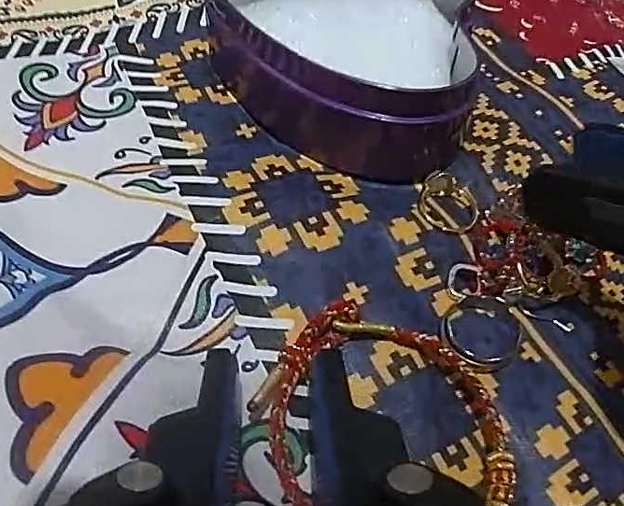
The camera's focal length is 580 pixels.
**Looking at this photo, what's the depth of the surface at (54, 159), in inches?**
Approximately 6.6 in

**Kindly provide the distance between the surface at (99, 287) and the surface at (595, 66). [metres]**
Approximately 0.215 m

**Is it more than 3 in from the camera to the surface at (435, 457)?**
Yes

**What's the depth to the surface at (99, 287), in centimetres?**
Approximately 14.2 cm

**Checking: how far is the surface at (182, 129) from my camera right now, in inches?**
Approximately 7.2 in

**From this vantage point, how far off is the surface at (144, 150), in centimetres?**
Approximately 17.4 cm

